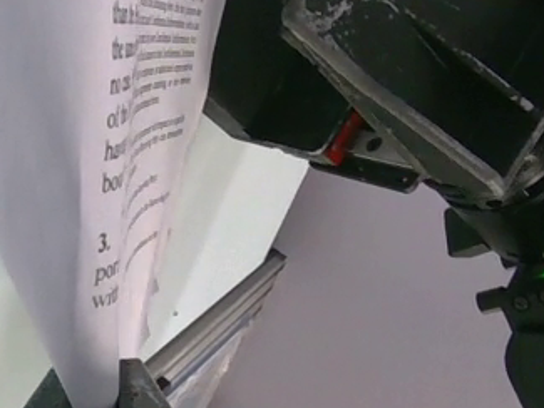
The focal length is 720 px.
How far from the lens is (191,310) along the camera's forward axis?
21.96 inches

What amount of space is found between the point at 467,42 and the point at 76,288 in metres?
0.140

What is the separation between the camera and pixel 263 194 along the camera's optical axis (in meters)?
0.555

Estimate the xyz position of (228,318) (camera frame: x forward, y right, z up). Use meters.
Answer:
(0.669, -0.041, -0.106)

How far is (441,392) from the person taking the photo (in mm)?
733

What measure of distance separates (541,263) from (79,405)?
9.69 inches

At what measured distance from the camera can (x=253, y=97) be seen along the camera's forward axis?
0.956 ft

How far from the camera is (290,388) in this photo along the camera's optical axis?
813 mm

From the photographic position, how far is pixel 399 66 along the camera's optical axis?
0.652 feet

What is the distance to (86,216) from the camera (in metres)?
0.104

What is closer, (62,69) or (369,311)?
(62,69)

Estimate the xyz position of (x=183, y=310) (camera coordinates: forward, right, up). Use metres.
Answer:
(0.538, -0.067, -0.080)

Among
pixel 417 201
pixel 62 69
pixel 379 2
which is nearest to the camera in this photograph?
pixel 62 69

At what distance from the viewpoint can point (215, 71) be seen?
0.275 m

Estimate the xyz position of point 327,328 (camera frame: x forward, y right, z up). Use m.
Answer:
(0.763, 0.053, -0.129)

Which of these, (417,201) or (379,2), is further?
(417,201)

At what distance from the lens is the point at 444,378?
0.724 m

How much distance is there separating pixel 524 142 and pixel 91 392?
149mm

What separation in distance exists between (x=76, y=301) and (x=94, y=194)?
0.017 metres

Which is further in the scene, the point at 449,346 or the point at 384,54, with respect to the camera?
the point at 449,346

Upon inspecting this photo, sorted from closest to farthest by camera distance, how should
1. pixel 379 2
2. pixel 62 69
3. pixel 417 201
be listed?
pixel 62 69, pixel 379 2, pixel 417 201

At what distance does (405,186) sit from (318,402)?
584 millimetres

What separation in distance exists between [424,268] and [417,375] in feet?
0.387
